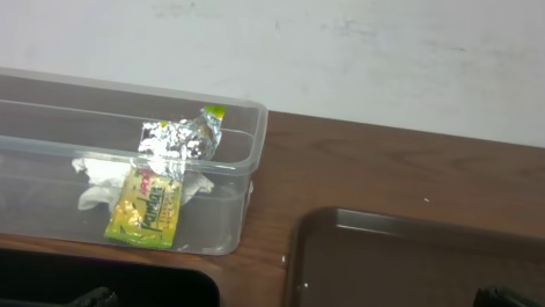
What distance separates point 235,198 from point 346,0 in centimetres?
37.8

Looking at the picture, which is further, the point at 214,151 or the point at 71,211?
the point at 214,151

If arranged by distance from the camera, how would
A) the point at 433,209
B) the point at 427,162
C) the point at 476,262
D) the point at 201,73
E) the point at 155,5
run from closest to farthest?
the point at 476,262, the point at 433,209, the point at 427,162, the point at 155,5, the point at 201,73

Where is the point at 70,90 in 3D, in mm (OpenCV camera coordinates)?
(-201, -61, 389)

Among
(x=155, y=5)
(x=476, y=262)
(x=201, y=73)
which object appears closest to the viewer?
(x=476, y=262)

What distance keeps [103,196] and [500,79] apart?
1.913 ft

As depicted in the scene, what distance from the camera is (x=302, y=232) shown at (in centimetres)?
36.3

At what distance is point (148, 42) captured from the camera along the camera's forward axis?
590 millimetres

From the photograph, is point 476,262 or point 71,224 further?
point 476,262

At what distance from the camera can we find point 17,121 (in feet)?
1.34

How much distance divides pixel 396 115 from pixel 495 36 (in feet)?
0.60

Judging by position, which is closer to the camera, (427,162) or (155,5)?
(427,162)

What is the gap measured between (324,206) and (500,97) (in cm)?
39.0

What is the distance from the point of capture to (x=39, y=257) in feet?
0.84

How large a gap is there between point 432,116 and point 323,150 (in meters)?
0.22

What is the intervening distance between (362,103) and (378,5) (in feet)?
0.49

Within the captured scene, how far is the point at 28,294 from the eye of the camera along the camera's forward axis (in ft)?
0.88

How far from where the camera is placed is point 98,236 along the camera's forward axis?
32.4 centimetres

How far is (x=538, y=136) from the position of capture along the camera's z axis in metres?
0.62

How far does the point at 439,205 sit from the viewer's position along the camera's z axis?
43.4 centimetres

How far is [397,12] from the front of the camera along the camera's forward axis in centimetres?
54.1

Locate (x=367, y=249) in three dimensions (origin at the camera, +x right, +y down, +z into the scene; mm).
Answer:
(91, 92, 352)

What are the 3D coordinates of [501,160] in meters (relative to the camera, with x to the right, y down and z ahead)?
(0.356, 0.011, 0.560)
